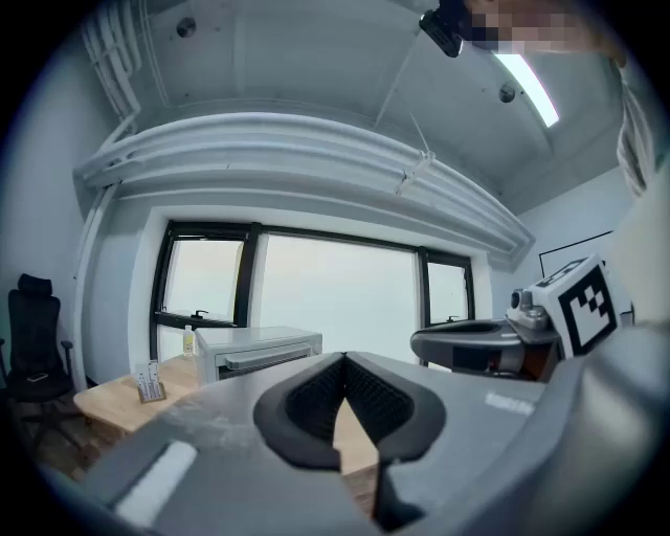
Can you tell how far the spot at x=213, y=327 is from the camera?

1.070 m

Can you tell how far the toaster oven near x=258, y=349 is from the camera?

0.402 m

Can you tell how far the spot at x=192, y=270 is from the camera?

1.143 m

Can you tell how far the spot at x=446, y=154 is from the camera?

1.101 m

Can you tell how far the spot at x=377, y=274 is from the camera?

1.501 m

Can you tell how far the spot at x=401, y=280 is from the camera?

1.547 m

